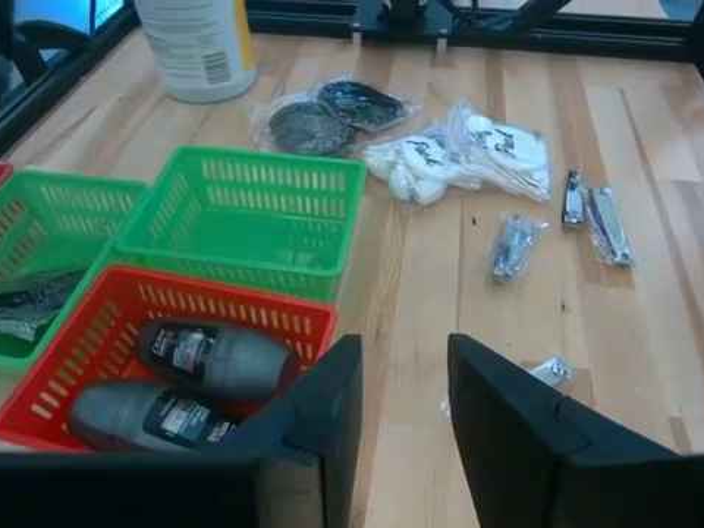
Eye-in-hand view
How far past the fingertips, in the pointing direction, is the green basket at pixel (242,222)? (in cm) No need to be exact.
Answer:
Approximately 29 cm.
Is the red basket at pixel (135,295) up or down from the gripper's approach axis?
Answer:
Down.
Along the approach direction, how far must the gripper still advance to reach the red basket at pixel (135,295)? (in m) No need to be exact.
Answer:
Approximately 0.18 m.
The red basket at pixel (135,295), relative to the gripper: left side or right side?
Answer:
Left.
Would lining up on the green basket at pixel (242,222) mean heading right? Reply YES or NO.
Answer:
NO.
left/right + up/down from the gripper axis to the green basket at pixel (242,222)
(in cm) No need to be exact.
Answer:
Left: 12 cm; down: 4 cm.
